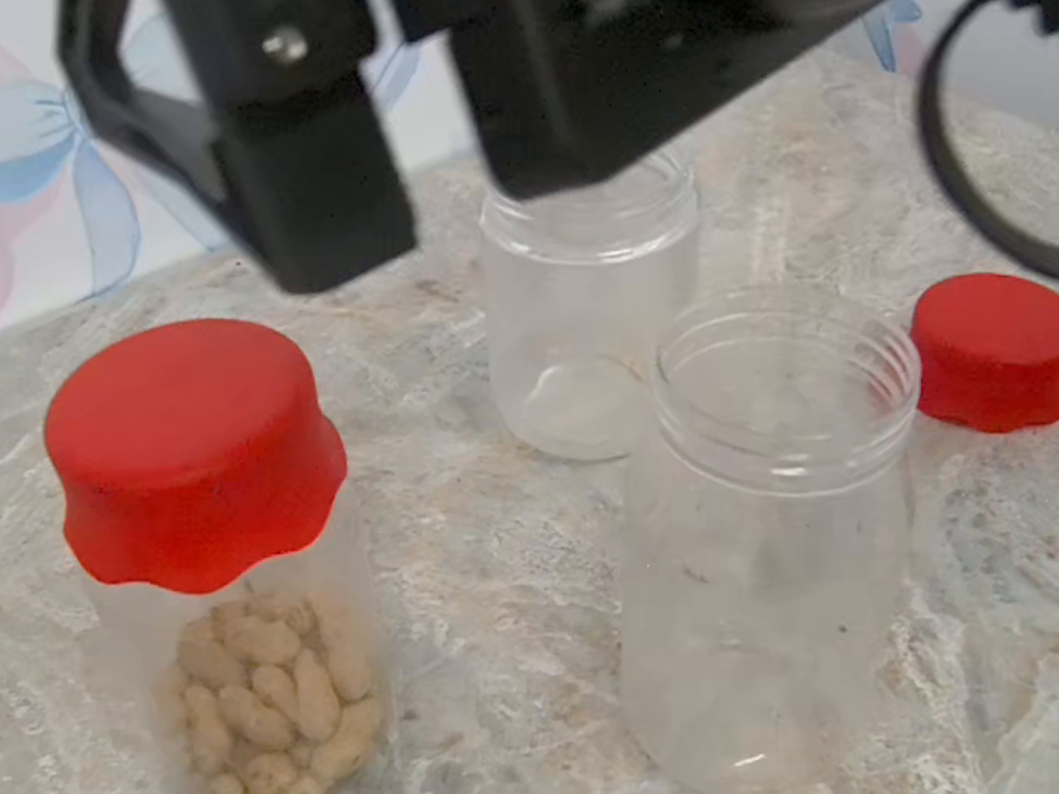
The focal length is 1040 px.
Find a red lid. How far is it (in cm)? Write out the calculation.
Location: (197, 451)
Opposite edges: (65, 509), (317, 401)
Apparent span = √((317 − 65)² + (509 − 401)²) = 274 px
Real span ≈ 6.2 cm
Distance from the camera = focal length × real span / apparent span = 1040 × 6.2 / 274 = 23.5 cm
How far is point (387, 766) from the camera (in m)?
0.329
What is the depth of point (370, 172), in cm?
12.1
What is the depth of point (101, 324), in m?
0.524
